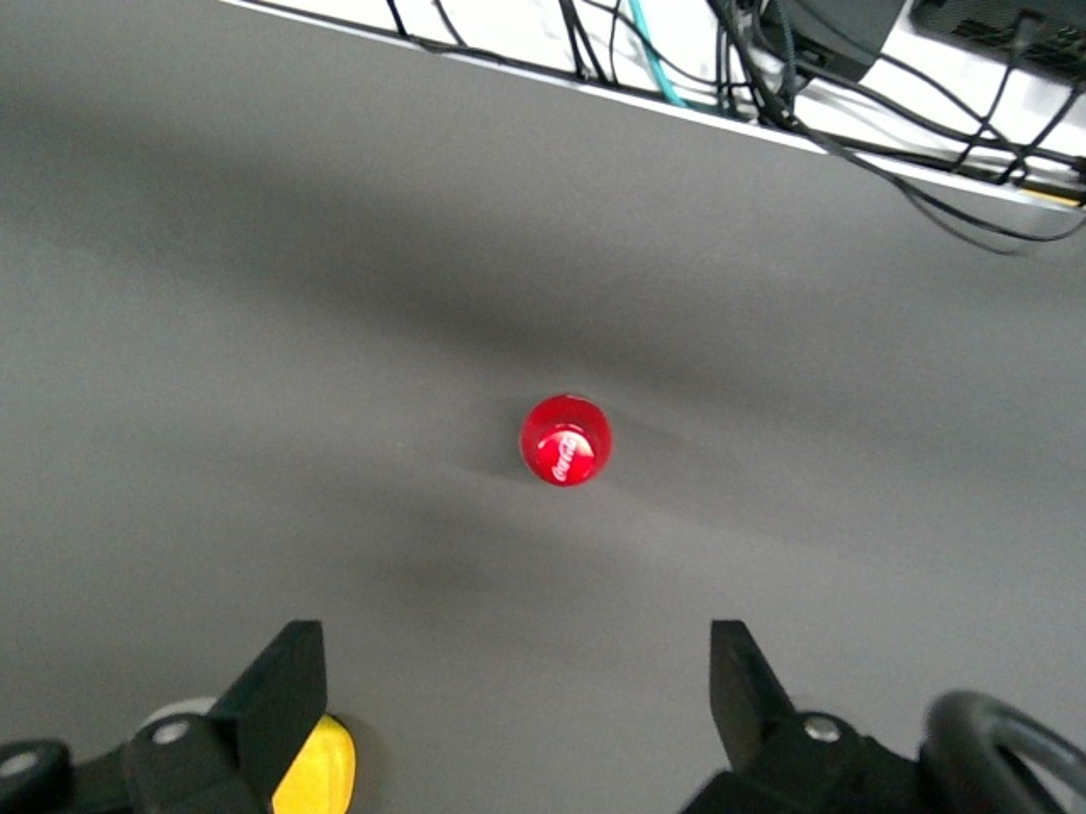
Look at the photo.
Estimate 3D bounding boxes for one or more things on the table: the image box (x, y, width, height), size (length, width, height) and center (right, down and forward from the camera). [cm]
red bottle cap: [521, 395, 90, 92], [4.0, 3.9, 18.4], [1.3, 1.2, 38.1] cm

